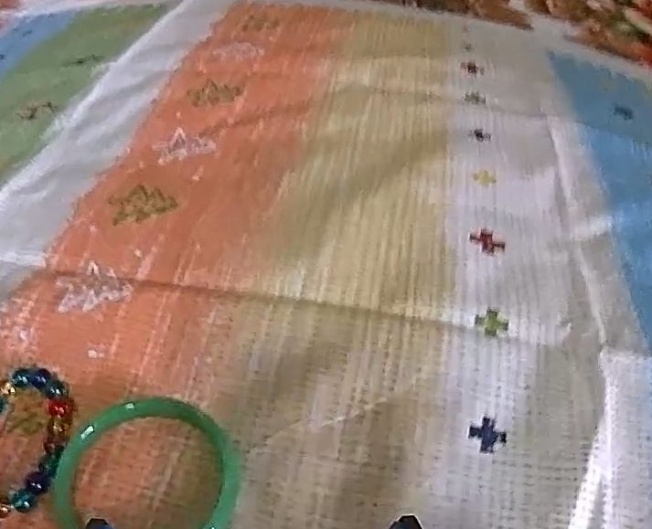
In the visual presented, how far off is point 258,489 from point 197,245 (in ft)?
0.45

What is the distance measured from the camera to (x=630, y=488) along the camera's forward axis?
0.19 meters

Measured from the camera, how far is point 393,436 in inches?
8.21

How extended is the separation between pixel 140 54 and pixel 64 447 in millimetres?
371

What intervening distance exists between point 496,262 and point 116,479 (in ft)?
0.68

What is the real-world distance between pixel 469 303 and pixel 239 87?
24.9 centimetres

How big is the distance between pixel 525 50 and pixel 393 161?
10.88 inches

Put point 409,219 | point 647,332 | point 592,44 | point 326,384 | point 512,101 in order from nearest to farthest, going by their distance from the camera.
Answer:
point 326,384 < point 647,332 < point 409,219 < point 512,101 < point 592,44

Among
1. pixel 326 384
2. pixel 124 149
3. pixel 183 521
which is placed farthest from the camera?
pixel 124 149

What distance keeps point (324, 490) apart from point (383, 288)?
104mm

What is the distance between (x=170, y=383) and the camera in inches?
8.85

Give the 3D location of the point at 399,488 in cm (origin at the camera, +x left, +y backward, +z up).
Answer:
(-2.8, -19.3, -8.0)

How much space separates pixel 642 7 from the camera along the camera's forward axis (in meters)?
0.62

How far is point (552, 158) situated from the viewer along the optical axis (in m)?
0.36

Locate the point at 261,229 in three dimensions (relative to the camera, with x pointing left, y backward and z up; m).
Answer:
(0.033, -0.291, 0.018)

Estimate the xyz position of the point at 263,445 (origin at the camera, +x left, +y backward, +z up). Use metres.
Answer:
(0.023, -0.204, -0.068)

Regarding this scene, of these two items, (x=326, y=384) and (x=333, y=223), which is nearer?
(x=326, y=384)

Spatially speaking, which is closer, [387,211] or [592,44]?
[387,211]

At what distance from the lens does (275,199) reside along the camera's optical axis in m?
0.31

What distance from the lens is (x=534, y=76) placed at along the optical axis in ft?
1.52

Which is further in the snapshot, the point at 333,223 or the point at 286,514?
the point at 333,223

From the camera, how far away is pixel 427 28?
0.52 meters

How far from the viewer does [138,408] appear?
212mm
